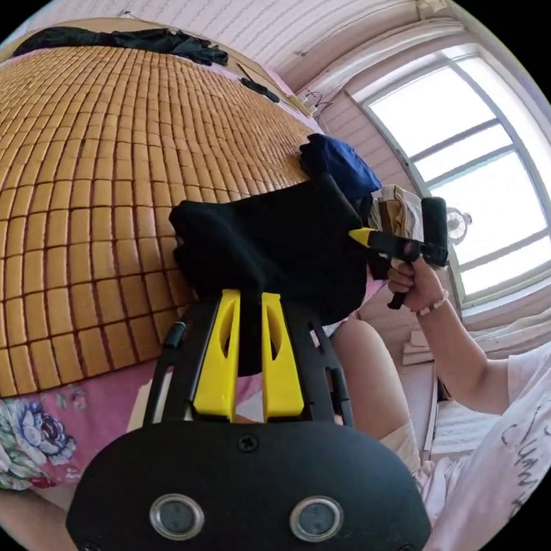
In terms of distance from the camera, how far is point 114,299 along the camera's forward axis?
0.465ft

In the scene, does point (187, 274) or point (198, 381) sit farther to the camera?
point (187, 274)

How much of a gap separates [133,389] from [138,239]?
152mm

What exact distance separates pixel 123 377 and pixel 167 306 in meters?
0.08

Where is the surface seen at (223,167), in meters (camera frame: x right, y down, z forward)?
(-0.091, -0.198, 0.321)

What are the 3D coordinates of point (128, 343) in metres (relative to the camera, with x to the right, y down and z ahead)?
(-0.132, 0.061, 0.138)

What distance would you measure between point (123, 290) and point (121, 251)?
4.2 centimetres

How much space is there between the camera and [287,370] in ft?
0.24

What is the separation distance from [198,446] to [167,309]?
16.8 cm

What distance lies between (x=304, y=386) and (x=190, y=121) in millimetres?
465

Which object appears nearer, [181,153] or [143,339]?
[143,339]

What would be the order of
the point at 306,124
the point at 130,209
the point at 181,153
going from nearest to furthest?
the point at 130,209, the point at 181,153, the point at 306,124

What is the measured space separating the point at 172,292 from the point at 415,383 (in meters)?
1.68

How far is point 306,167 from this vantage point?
0.61 m

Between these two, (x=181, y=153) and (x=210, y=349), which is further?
(x=181, y=153)

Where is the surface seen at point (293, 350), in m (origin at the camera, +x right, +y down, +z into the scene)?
(0.008, 0.032, 0.081)

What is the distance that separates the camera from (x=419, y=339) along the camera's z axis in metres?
1.36

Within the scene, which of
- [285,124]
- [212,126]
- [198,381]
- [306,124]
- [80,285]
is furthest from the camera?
[306,124]

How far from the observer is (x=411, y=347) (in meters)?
1.36

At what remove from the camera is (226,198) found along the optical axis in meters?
0.30

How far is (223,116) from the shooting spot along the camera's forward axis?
1.301ft

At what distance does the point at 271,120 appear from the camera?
0.60 meters

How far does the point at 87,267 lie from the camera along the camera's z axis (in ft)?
0.43
